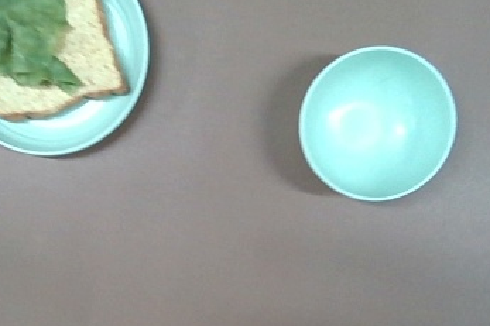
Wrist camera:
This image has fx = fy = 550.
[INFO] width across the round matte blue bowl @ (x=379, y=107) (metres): 0.138
